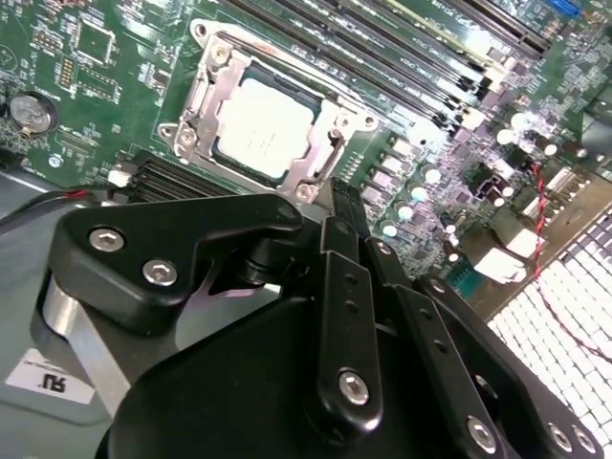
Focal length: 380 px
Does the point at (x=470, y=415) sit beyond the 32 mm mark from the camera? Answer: Yes
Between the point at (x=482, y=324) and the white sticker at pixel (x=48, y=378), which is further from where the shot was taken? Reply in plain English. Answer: Probably the white sticker at pixel (x=48, y=378).
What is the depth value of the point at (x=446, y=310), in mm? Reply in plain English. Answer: About 110 mm from the camera.
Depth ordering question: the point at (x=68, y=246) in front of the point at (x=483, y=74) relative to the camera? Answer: Yes
